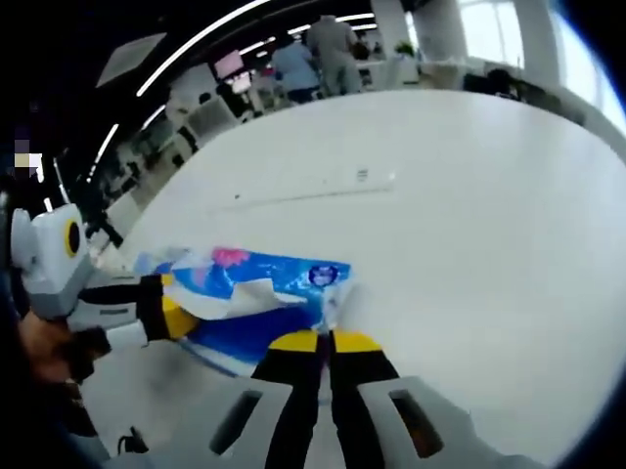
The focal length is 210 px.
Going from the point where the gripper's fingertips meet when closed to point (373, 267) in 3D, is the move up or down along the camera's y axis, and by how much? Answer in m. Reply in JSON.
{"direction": "up", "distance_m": 0.031}

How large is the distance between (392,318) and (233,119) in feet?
6.226

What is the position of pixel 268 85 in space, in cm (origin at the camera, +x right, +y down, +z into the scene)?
(-115.9, -330.8, 348.5)

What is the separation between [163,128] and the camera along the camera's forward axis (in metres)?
2.991

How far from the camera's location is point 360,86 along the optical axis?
1910mm

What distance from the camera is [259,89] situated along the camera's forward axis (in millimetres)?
3228

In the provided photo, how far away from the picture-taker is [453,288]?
0.446 ft

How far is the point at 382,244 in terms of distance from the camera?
7.20 inches

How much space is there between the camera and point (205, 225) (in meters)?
0.294

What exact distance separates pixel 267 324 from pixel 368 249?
11.0 centimetres

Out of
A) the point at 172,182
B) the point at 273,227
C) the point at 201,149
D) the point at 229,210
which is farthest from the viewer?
the point at 201,149

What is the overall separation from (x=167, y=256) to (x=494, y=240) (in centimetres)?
41.0

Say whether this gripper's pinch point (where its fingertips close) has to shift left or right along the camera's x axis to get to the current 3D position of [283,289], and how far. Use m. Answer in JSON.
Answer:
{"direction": "left", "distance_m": 0.039}

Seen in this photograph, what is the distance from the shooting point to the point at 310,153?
34.3 centimetres

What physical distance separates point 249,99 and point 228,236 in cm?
347.3

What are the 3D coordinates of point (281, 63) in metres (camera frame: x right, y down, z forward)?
(-0.447, -1.916, 1.629)

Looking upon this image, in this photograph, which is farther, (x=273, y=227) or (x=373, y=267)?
(x=273, y=227)

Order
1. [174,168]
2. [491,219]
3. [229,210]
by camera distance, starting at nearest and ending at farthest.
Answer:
[491,219] → [229,210] → [174,168]

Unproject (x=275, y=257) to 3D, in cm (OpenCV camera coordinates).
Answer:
(-3.9, 1.6, 16.9)

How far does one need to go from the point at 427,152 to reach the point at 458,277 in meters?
0.203

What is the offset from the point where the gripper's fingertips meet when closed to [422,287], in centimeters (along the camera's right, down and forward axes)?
(6.7, -1.7, 1.8)

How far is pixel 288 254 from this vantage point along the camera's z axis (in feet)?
0.678

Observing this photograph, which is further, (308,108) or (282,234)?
(308,108)

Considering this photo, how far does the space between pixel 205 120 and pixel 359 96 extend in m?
1.551

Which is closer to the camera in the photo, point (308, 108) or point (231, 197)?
point (231, 197)

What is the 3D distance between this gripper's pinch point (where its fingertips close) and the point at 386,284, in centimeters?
5.3

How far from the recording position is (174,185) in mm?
535
